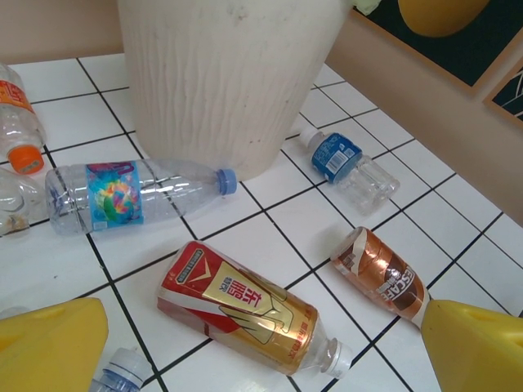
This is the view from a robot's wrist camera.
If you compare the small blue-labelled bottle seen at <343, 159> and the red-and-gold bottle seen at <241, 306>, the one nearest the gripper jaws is the red-and-gold bottle.
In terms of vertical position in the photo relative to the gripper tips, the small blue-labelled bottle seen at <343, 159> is further up.
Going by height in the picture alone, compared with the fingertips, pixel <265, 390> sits lower.
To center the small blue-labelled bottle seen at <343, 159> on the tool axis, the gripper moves 11.2 cm to the right and 7.9 cm down.
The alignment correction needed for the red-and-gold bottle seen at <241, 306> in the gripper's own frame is 1.8 cm to the left and 13.1 cm down.
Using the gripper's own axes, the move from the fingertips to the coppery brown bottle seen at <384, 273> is 13.1 cm to the right, 15.4 cm down and 20.5 cm forward.
